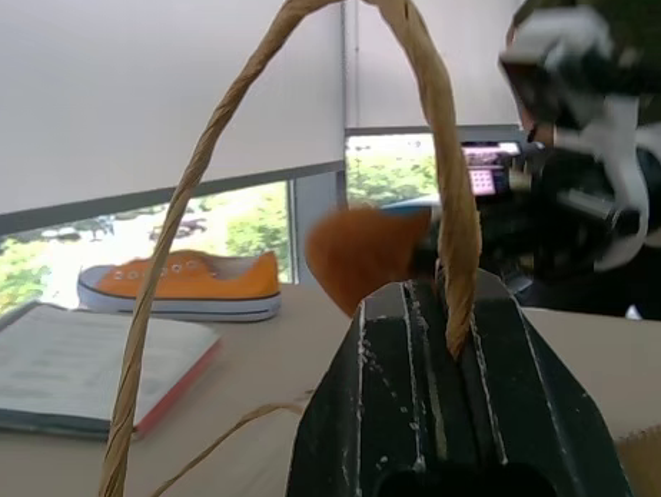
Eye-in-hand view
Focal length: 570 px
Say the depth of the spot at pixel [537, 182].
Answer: 9.7 inches
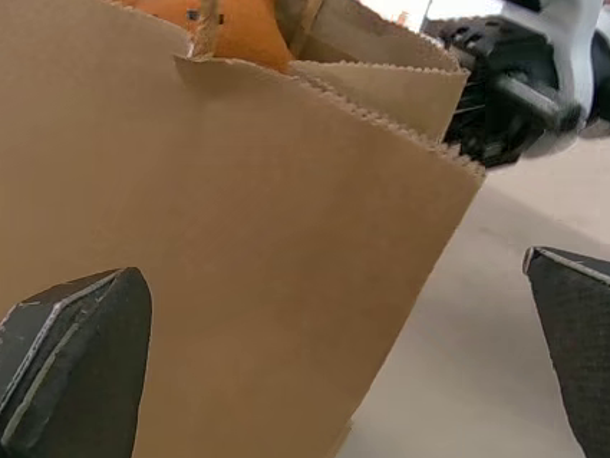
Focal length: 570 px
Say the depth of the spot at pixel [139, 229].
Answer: 6.0 inches
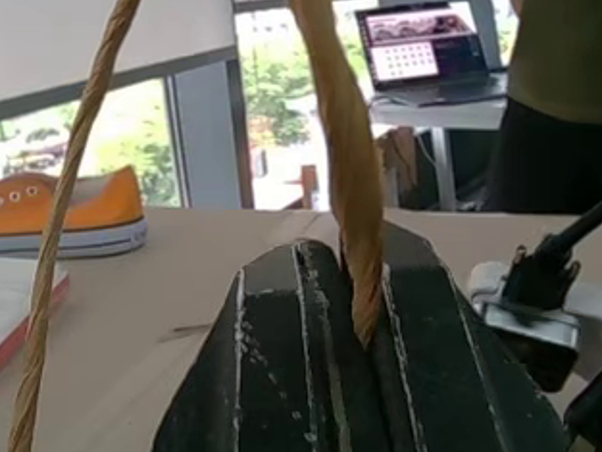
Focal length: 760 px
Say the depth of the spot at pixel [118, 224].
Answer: 27.7 inches
